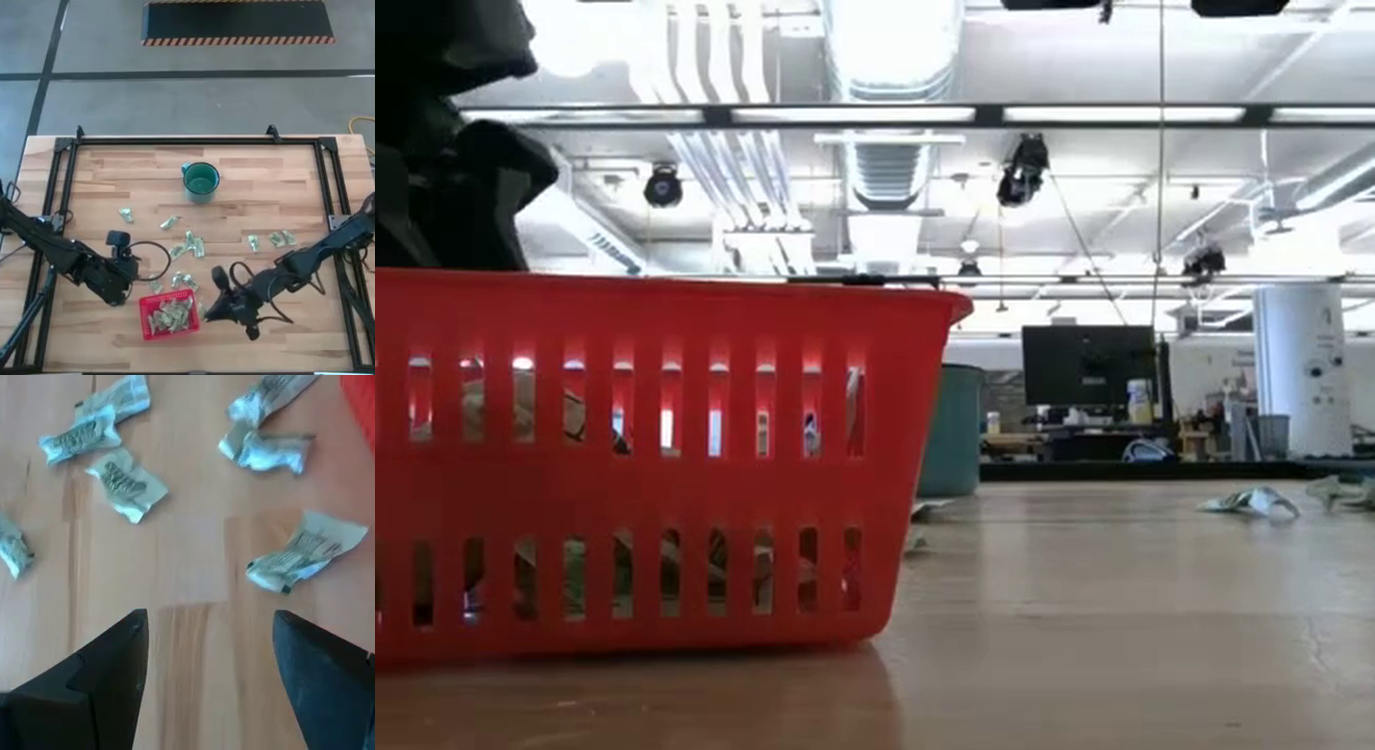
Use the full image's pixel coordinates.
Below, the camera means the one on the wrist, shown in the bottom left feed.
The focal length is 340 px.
Operator: Tell me which way, left or right, the TCP should go for the packet at (x=302, y=549).
Robot: right
Operator: Need depth of the packet at (x=302, y=549) from the camera. Report lengths in mm. A rough figure will do.
Robot: 170
Operator: wrist cam: the packet at (x=302, y=549) above or below the jaws' center line, how far
Report lengths in mm. A rough figure will do. Positive means up.
Robot: 5
